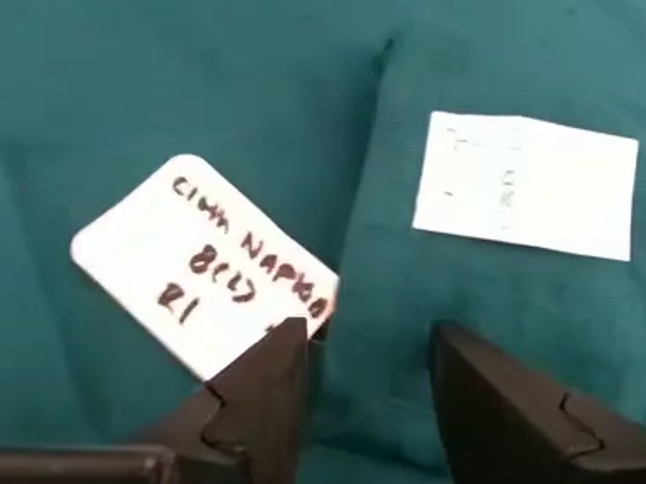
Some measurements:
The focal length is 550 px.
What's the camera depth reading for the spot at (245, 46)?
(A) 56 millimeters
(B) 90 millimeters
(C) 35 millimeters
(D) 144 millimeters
(D) 144 millimeters
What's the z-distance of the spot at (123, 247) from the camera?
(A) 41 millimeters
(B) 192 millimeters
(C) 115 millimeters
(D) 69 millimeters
(C) 115 millimeters
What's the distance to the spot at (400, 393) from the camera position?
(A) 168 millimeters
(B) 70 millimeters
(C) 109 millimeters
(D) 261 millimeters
(C) 109 millimeters
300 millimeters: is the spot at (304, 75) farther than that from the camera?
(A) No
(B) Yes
(A) No
